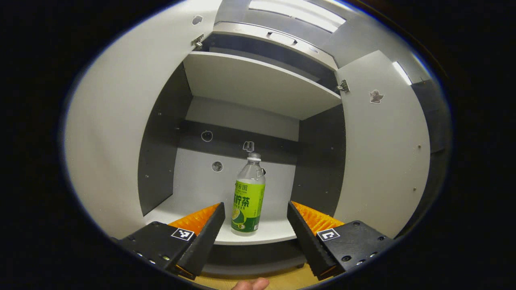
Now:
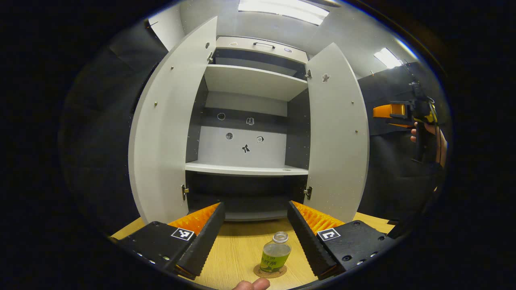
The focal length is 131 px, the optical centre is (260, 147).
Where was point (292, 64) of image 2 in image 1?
[317, 68]
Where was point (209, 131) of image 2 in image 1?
[188, 157]
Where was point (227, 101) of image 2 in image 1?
[218, 114]
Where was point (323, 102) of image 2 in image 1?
[370, 134]
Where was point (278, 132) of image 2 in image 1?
[285, 163]
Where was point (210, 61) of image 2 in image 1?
[198, 47]
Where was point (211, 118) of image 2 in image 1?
[192, 137]
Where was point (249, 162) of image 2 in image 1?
hidden
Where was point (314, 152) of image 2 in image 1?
[343, 204]
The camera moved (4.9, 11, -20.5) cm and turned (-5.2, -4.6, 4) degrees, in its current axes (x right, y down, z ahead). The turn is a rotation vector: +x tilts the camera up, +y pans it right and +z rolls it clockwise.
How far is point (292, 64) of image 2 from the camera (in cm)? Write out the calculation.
Match in image 1: (317, 68)
Lens distortion: too large to triangulate
Estimated depth ≈ 51.5 cm
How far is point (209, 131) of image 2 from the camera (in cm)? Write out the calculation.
Match in image 1: (188, 157)
Lens distortion: too large to triangulate
Estimated depth ≈ 61.7 cm
